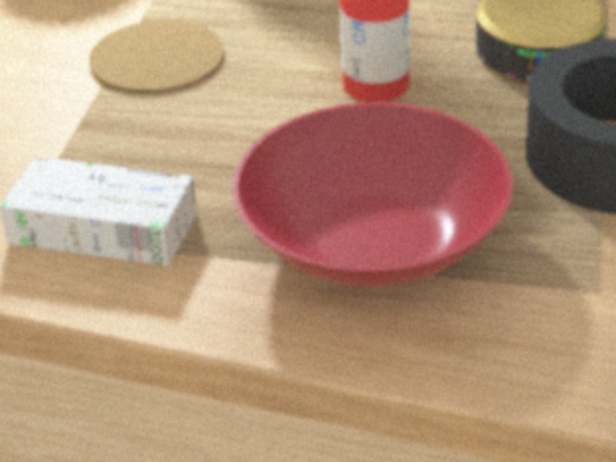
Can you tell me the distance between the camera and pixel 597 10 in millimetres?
862

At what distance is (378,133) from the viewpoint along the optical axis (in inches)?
30.65

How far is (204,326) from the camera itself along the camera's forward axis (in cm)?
69.8

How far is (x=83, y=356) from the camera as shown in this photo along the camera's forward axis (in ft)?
2.329

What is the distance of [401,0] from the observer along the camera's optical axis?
32.01 inches

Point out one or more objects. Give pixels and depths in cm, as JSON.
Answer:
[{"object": "can", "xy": [534, 24], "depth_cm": 85.1}]

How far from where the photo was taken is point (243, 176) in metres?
0.733

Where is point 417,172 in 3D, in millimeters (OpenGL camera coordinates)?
(63, 33, -771)

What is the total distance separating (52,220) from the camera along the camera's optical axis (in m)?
0.736

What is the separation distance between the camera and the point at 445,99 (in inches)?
33.48
